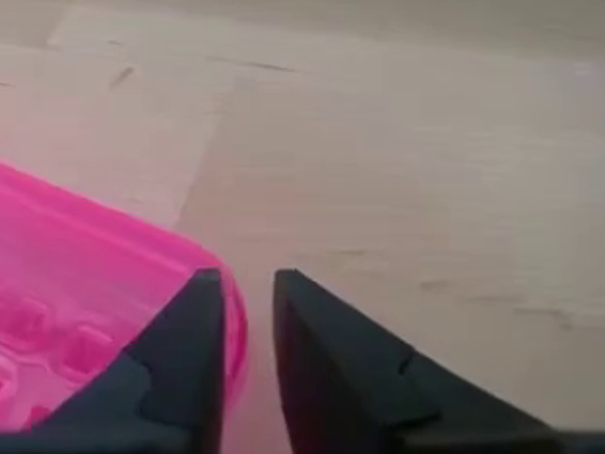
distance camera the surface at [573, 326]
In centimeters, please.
13.2 centimeters
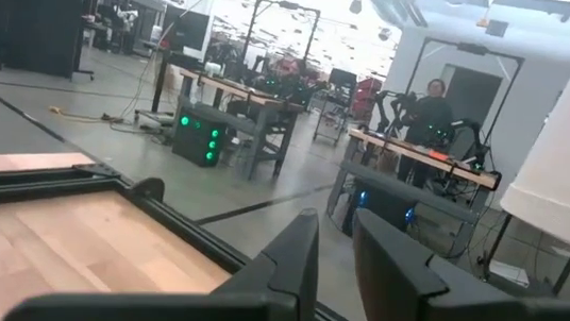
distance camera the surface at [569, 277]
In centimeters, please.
336.6 centimeters
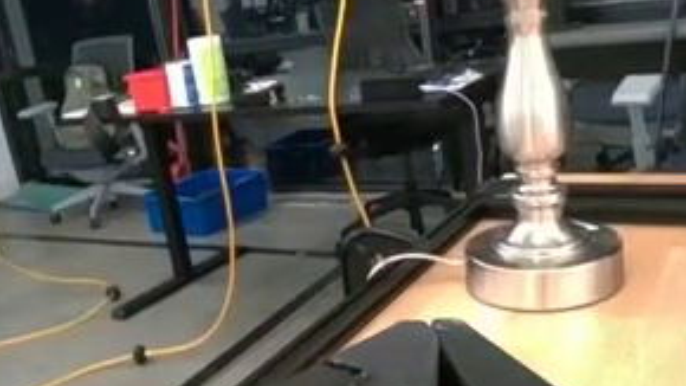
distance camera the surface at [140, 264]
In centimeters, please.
366.3 centimeters
